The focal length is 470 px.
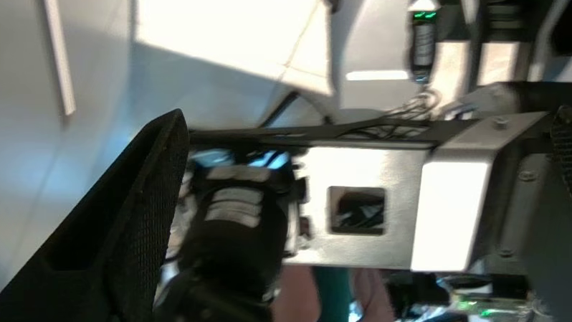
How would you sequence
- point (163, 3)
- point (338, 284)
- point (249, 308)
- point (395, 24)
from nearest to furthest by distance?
point (249, 308) < point (395, 24) < point (163, 3) < point (338, 284)

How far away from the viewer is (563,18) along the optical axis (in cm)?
68.0

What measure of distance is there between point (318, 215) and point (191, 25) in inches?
33.34

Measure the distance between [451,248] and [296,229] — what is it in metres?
0.144

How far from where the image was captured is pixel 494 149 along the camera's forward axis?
1.168ft

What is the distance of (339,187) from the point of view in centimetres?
40.2

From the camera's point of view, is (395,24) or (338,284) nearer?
(395,24)

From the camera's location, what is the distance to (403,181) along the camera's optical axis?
1.265ft

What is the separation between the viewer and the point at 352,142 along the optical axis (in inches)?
14.80

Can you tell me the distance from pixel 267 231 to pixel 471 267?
8.23 inches

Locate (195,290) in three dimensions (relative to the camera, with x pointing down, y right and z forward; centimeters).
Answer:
(9.0, -6.3, 32.8)

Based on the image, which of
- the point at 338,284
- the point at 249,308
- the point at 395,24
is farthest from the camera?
the point at 338,284

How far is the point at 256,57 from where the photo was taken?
3.945 ft

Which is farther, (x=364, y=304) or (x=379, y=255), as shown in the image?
(x=364, y=304)

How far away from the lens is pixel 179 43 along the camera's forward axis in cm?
119.4

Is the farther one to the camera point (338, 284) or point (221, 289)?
point (338, 284)

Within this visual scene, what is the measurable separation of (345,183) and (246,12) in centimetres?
78.8

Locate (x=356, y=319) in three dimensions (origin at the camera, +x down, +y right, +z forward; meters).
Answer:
(0.550, 0.243, 1.595)

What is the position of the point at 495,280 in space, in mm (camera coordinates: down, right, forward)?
(125, 217, 461)

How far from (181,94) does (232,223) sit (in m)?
1.076

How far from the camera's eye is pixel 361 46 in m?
0.757

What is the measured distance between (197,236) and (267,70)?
3.080 ft

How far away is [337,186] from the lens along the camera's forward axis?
1.316 ft
